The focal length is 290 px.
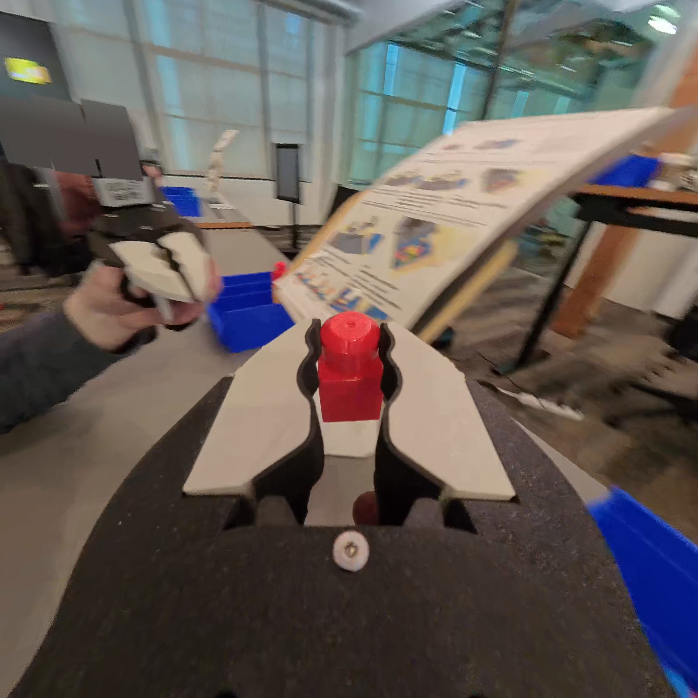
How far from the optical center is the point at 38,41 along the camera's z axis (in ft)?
7.717

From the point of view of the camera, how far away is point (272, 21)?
395.0 cm

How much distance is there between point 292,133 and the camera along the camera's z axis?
472.6 cm

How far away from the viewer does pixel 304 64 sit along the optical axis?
433.8 centimetres

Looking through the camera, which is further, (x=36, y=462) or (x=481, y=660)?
(x=36, y=462)

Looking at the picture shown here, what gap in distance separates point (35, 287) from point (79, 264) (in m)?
1.113

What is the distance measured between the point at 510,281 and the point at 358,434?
12.608 ft

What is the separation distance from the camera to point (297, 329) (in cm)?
11.6

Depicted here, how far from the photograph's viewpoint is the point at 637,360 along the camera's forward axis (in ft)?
7.102

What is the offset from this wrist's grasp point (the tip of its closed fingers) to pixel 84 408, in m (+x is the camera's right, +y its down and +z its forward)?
(-0.421, 0.105, 0.322)

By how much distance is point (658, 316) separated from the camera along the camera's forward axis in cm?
289.6

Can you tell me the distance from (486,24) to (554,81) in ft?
4.103

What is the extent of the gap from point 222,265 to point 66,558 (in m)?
1.119

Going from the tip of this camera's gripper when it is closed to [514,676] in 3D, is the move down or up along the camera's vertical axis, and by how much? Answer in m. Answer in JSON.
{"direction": "down", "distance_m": 0.053}

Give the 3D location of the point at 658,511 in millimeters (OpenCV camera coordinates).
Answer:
(1218, 641, 1153)

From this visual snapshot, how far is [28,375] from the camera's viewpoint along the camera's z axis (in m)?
0.359

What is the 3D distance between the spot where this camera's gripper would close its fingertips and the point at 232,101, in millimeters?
5620

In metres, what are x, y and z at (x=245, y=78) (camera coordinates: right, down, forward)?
(-1.456, -3.811, 4.124)

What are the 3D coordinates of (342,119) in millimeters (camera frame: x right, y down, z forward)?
(-109, -3700, 4727)

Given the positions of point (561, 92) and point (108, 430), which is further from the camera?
point (561, 92)

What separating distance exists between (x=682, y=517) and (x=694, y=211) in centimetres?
116.6

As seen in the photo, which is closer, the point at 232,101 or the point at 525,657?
the point at 525,657

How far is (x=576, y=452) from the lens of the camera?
1377mm

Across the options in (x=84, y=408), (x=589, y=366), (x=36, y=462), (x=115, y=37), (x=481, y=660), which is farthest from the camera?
(x=115, y=37)

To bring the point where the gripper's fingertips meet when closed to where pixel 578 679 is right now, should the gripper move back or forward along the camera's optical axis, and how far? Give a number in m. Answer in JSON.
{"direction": "back", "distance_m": 0.105}

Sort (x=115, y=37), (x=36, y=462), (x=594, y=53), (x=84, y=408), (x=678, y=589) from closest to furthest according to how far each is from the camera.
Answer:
1. (x=678, y=589)
2. (x=36, y=462)
3. (x=84, y=408)
4. (x=115, y=37)
5. (x=594, y=53)

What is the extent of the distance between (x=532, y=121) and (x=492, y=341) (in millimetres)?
2068
